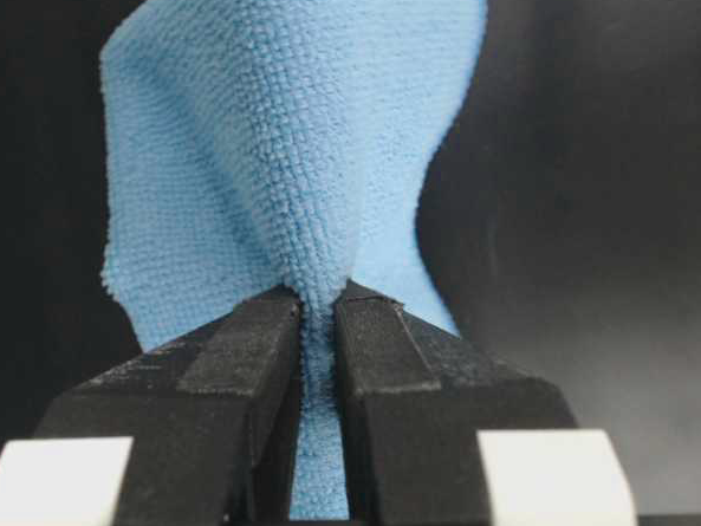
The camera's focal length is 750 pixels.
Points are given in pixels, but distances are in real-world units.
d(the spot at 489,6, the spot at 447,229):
7.7 cm
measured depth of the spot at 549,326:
27.0 cm
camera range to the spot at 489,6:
25.3 cm
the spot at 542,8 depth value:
25.3 cm
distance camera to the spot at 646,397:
27.4 cm
